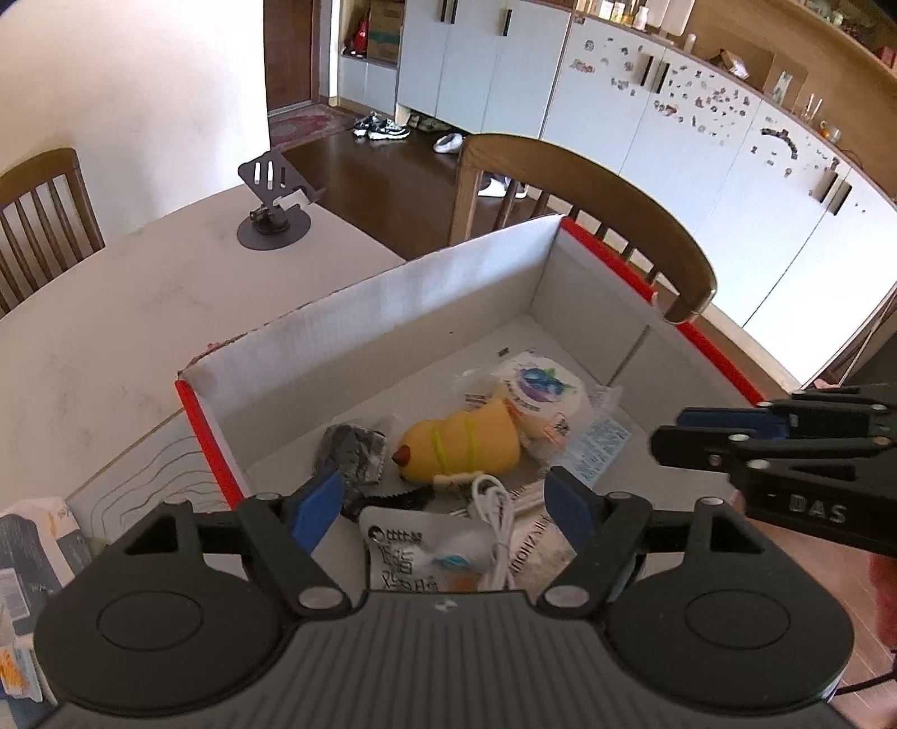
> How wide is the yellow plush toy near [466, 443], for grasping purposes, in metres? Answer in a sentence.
A grasp on the yellow plush toy near [466, 443] requires a jaw opening of about 0.036 m.
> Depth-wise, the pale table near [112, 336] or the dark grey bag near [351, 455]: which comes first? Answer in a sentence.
Between the pale table near [112, 336] and the dark grey bag near [351, 455], the lens is nearest to the dark grey bag.
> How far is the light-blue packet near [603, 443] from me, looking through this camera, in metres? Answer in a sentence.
The camera sees the light-blue packet near [603, 443] at a depth of 0.270 m.
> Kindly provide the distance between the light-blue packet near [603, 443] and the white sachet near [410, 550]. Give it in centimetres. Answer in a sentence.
The vector from the light-blue packet near [603, 443] to the white sachet near [410, 550] has a length of 15.0 cm.
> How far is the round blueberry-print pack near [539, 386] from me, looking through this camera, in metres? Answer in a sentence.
The round blueberry-print pack near [539, 386] is at a depth of 0.268 m.
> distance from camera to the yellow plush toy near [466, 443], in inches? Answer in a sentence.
Measured from the camera, the yellow plush toy near [466, 443] is 9.5 in away.
